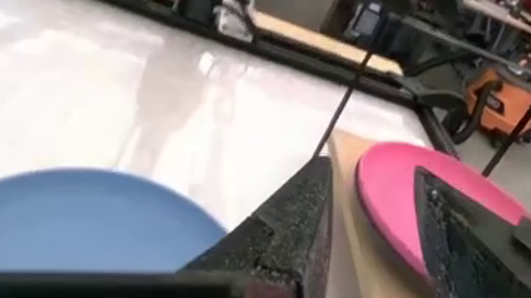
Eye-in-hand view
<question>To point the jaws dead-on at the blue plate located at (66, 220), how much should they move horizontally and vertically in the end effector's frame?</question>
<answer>Translate 170 millimetres to the left and 124 millimetres down.</answer>
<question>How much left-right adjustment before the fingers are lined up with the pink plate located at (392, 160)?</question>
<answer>Best guess: 52 millimetres to the right.</answer>
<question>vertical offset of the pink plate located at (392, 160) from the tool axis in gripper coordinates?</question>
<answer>The up/down offset of the pink plate located at (392, 160) from the tool axis, in the tool frame, is 148 millimetres down.</answer>
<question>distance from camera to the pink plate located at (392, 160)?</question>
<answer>419 millimetres, roughly.</answer>
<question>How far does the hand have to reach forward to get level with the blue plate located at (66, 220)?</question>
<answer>Approx. 155 millimetres.</answer>
